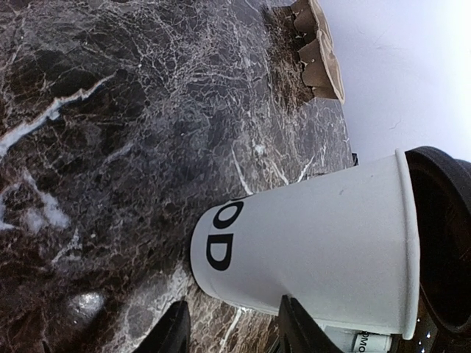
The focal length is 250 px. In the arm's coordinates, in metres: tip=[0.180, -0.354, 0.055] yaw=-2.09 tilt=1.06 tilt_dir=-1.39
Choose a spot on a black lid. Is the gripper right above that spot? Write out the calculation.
Black lid: at (440, 176)
Going straight down, the gripper lands at: (164, 292)
Gap right in the image ≈ 0.008 m
Gap up in the image ≈ 0.047 m
Image right, in the arm's axes = (cos(yaw), sin(yaw)) = (cos(-2.09), sin(-2.09)) = (-0.496, -0.868)
Image up, in the arm's axes = (-sin(yaw), cos(yaw)) = (0.868, -0.496)
Move = gap right · image right + gap up · image up = 0.008 · (-0.496, -0.868) + 0.047 · (0.868, -0.496) = (0.037, -0.030) m
Goal = tip + move = (0.180, -0.354) + (0.037, -0.030) = (0.217, -0.384) m
Distance to move = √(0.037² + (-0.030)²) = 0.048 m
Lined up (within 0.02 m)? 0.048 ≥ 0.02, so no
